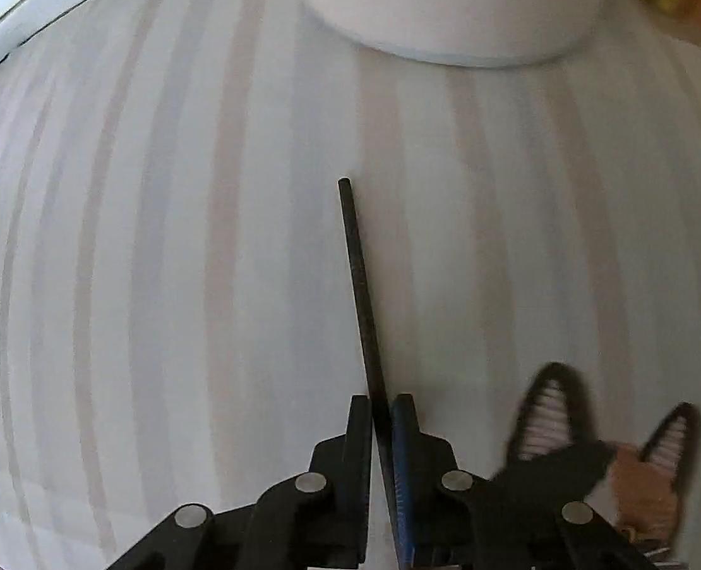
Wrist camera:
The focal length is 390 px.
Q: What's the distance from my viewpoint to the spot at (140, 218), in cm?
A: 17.2
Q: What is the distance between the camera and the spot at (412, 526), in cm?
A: 6.5
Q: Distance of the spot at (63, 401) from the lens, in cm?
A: 16.1
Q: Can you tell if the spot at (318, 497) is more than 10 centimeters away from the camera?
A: no
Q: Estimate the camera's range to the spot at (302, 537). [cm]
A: 6.2
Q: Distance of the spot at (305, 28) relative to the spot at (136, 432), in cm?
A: 21.9
